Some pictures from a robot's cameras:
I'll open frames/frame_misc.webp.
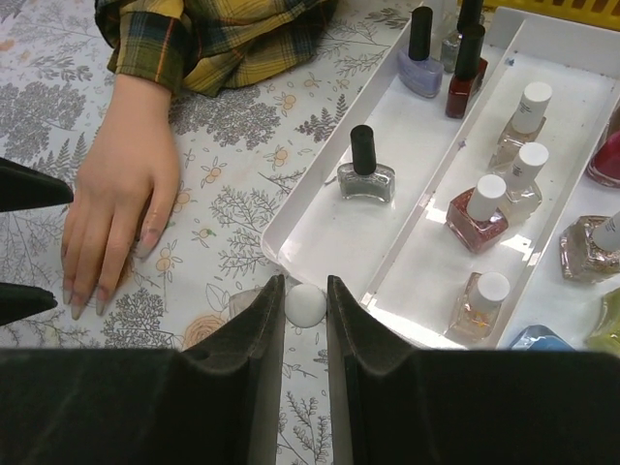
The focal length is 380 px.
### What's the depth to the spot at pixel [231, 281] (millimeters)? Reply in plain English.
About 295 millimetres.

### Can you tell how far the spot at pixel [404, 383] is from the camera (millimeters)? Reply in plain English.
Maybe 35 millimetres.

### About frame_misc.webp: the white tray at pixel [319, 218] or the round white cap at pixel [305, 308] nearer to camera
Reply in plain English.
It looks like the round white cap is nearer.

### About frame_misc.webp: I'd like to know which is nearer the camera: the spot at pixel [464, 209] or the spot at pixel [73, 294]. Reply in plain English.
The spot at pixel [464, 209] is closer.

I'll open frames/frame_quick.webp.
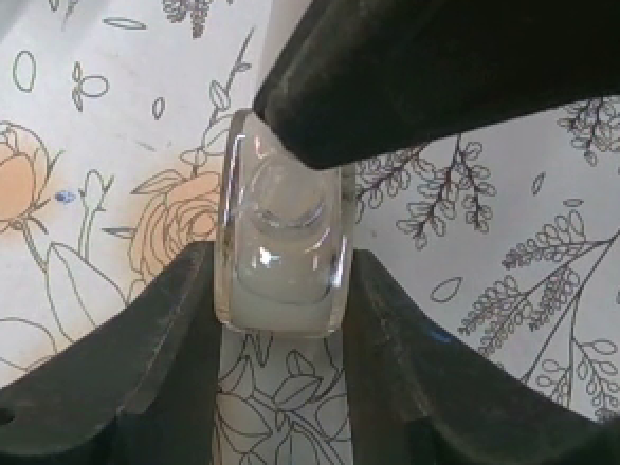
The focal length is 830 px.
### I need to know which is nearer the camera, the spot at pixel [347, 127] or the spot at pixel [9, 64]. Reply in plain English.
The spot at pixel [347, 127], I think.

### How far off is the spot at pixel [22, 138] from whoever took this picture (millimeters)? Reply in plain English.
Depth: 158 millimetres.

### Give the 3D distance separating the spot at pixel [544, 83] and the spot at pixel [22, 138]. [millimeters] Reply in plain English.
It's about 114 millimetres.

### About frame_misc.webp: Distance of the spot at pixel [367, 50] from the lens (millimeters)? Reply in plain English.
Looks like 353 millimetres.

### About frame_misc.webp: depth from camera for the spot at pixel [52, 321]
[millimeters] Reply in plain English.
The spot at pixel [52, 321] sits about 313 millimetres away.

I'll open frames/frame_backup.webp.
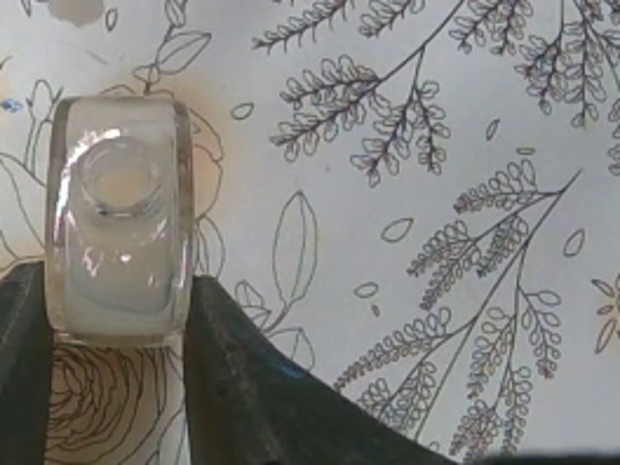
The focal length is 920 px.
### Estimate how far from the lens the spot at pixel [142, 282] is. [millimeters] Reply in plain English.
Its depth is about 130 millimetres.

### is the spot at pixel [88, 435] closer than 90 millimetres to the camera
no

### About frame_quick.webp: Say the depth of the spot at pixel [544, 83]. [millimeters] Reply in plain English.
Roughly 73 millimetres.

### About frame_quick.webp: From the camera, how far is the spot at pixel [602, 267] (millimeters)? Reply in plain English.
About 167 millimetres from the camera.

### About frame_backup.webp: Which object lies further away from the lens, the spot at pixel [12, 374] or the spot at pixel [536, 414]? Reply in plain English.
The more distant is the spot at pixel [536, 414].

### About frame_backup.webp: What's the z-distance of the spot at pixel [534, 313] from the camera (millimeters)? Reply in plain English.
Roughly 187 millimetres from the viewpoint.

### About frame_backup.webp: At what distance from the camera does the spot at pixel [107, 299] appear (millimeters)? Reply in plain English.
129 millimetres from the camera.

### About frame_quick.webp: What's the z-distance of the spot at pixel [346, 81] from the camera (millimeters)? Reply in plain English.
The depth is 68 millimetres.

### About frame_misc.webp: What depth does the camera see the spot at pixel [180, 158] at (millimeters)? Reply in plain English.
I'd estimate 351 millimetres.

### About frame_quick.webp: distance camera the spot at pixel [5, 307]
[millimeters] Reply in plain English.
About 153 millimetres.

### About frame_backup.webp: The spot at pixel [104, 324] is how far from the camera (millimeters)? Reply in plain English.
It's roughly 131 millimetres from the lens.

